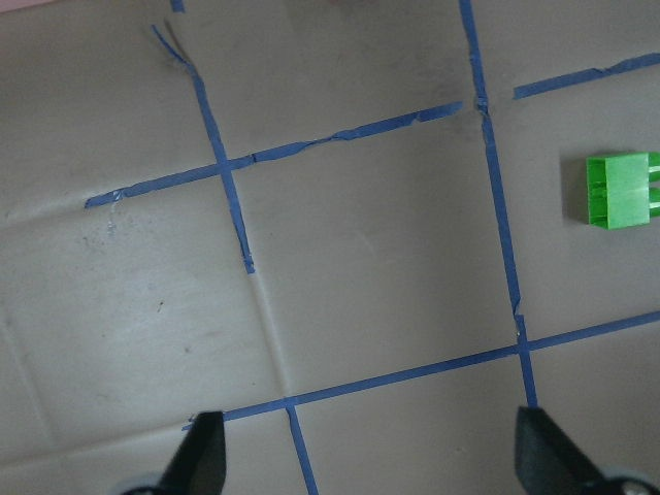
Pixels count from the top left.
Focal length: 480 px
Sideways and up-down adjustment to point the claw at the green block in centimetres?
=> 23.7 centimetres right and 7.2 centimetres up should do it.
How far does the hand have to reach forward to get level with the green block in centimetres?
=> 26.1 centimetres in the pointing direction.
